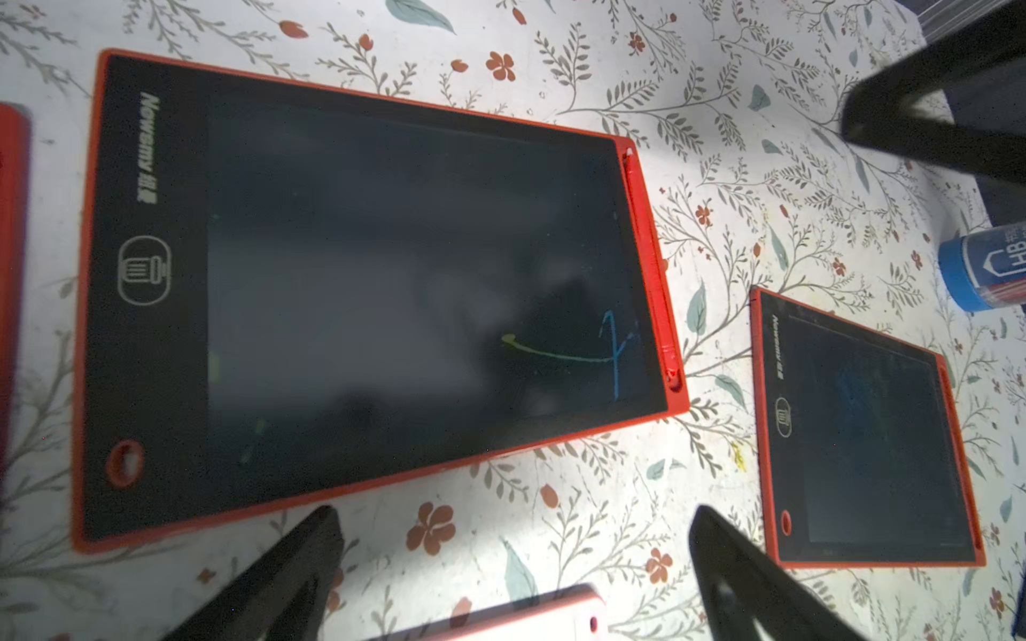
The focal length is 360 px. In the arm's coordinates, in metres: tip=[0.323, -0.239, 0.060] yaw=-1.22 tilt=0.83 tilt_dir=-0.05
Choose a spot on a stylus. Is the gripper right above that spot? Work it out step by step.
Stylus: at (646, 261)
Going straight down, the gripper lands at: (467, 494)
Offset right in the image ≈ 0.093 m
Offset up in the image ≈ 0.101 m
Image right, in the arm's axes = (cos(yaw), sin(yaw)) = (cos(-1.22), sin(-1.22)) = (0.344, -0.939)
Image up, in the arm's axes = (-sin(yaw), cos(yaw)) = (0.939, 0.344)
Move = offset right · image right + offset up · image up = 0.093 · (0.344, -0.939) + 0.101 · (0.939, 0.344) = (0.127, -0.053) m
Goal = tip + move = (0.323, -0.239) + (0.127, -0.053) = (0.450, -0.292) m
Distance to move = √(0.127² + (-0.053)²) = 0.138 m
Lined up (within 0.02 m)? 0.138 ≥ 0.02, so no
